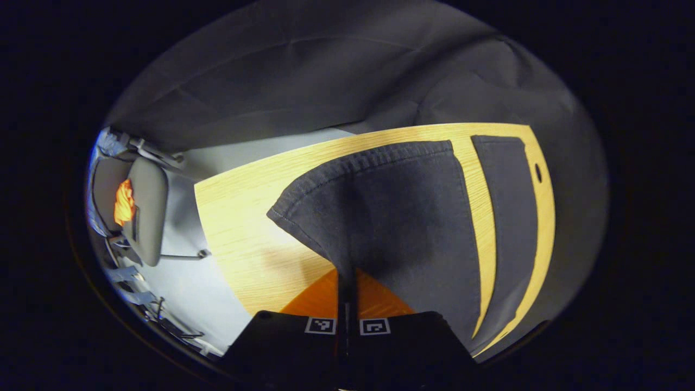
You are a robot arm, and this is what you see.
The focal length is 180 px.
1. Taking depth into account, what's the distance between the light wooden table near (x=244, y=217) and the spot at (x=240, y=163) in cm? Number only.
90.5
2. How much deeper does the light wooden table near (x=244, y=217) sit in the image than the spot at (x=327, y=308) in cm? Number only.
7.0
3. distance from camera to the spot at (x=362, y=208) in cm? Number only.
15.8
